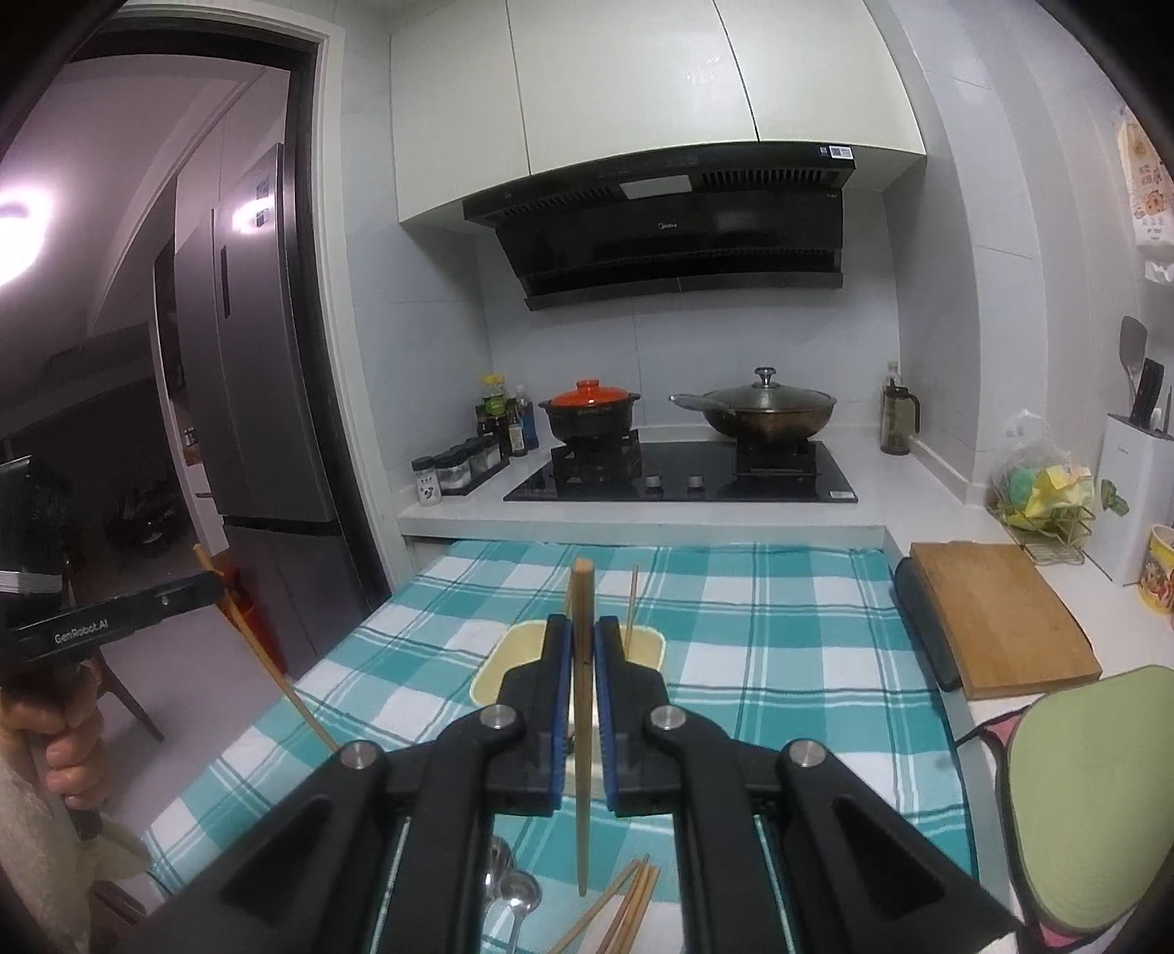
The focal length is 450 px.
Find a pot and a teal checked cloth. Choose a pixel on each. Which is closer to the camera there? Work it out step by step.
Pot: at (593, 412), depth: about 101.0 cm
Teal checked cloth: at (789, 643), depth: about 52.2 cm
Depths: 52.2 < 101.0
Closer: teal checked cloth
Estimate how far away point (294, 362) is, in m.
0.875
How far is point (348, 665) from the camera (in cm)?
59.0
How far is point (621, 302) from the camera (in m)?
1.202
